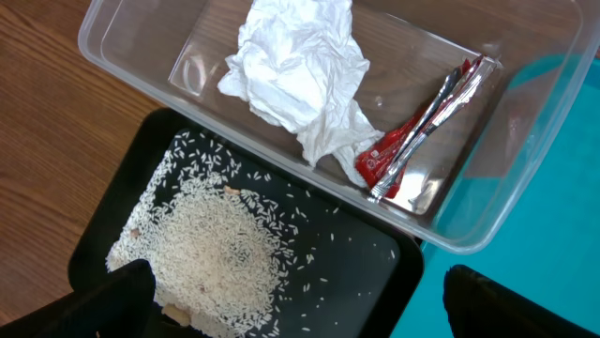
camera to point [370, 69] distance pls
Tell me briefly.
0.293 meters or so.
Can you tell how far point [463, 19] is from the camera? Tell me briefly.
Around 0.279 meters.
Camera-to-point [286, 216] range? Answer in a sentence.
The camera is 0.291 meters from point [286, 216].
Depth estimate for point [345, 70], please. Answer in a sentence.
The depth is 0.258 meters.
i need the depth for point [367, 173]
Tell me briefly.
0.267 meters from the camera.
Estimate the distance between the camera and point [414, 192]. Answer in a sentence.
I'd estimate 0.278 meters.
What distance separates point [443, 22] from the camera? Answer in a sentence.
That's 0.280 meters.
